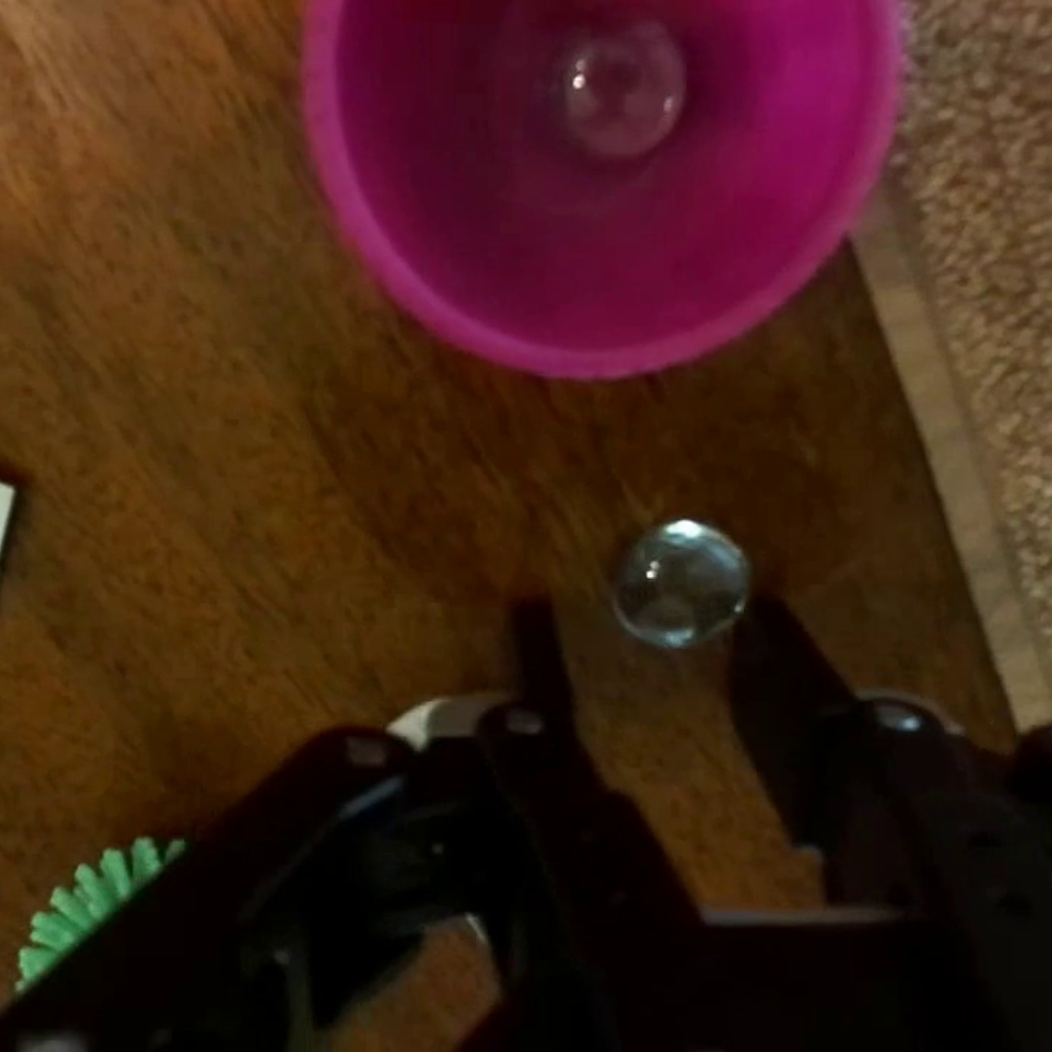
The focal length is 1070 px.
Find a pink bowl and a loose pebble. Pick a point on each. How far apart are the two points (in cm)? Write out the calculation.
Pink bowl: at (592, 313), depth ≈ 12.8 cm
Loose pebble: at (681, 585), depth ≈ 16.5 cm
Difference across the image ≈ 3.9 cm
Depth difference = 16.5 - 12.8 = 3.7 cm
Total distance = sqrt(difference across the image^2 + depth difference^2) = sqrt(3.9^2 + 3.7^2) = 5.4 cm
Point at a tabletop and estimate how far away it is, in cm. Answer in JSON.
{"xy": [103, 219], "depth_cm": 14.3}
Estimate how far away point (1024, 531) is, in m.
0.160
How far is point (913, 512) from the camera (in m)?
0.160
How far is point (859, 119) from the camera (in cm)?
10.8
